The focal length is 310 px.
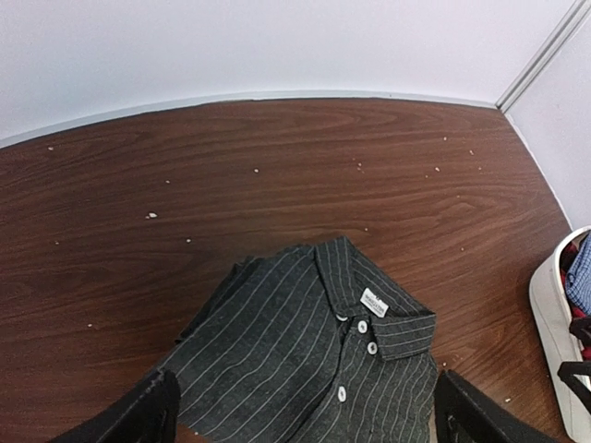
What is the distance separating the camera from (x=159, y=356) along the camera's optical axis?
0.871 ft

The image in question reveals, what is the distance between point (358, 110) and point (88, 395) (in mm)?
533

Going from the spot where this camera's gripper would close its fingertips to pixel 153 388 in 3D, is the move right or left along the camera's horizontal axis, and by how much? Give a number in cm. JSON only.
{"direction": "left", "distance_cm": 4.6}

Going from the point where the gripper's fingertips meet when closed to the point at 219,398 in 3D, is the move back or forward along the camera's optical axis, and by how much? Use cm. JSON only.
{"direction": "forward", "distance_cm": 8.5}

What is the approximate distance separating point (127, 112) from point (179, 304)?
0.987 feet

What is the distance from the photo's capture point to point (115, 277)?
0.29 m

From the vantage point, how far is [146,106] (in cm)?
39.9

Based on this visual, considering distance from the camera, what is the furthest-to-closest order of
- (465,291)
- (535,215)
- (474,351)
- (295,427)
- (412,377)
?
(535,215) → (465,291) → (474,351) → (412,377) → (295,427)

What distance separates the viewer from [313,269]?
29.4 cm

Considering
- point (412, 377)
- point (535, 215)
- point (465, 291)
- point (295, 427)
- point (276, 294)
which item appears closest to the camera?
point (295, 427)

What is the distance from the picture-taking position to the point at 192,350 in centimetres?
18.7

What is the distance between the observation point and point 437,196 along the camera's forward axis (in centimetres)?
42.8

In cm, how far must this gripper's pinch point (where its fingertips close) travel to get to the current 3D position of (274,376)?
11.4

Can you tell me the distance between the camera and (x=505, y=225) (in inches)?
17.16

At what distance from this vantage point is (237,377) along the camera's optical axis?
186 millimetres

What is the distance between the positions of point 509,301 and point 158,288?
45.7cm

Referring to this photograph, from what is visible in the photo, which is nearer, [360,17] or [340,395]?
[340,395]

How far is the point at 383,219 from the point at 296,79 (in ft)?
0.87

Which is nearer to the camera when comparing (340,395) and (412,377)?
(340,395)

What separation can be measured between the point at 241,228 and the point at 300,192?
88mm

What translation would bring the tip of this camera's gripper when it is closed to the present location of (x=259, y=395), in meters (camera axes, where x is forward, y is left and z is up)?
(0.092, 0.030, -0.056)

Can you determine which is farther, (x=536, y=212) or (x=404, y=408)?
(x=536, y=212)

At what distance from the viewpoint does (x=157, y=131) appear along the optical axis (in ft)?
1.25

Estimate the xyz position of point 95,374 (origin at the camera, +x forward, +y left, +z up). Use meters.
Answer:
(0.241, 0.208, -0.144)

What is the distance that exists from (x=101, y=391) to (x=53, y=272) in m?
0.14

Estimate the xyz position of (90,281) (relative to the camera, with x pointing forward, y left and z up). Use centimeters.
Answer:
(28.0, 22.9, -5.4)

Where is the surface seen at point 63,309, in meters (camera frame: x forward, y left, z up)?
(0.259, 0.258, -0.085)
